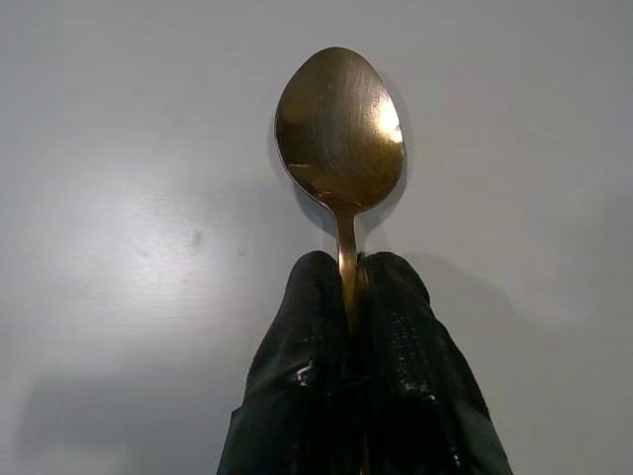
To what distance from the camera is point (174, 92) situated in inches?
4.85

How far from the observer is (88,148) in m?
0.116

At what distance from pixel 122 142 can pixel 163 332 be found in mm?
57

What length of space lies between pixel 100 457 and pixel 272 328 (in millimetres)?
61

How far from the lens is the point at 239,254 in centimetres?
11.2

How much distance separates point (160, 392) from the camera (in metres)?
0.100

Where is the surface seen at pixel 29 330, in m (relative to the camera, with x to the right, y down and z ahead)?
(-0.074, 0.025, 0.102)

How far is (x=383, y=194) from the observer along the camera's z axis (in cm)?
11.1

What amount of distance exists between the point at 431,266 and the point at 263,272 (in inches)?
1.90

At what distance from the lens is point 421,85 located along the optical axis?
130mm

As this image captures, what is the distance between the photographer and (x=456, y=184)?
123mm

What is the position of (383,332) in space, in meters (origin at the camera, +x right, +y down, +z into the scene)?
(0.011, 0.016, 0.067)

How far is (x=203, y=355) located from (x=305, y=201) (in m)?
0.048

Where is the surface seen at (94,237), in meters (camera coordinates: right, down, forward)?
(-0.061, 0.001, 0.109)

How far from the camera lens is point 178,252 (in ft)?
0.362

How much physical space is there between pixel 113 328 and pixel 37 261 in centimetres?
2.8

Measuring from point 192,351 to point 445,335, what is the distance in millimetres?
64

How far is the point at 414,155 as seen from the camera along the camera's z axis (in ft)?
0.411
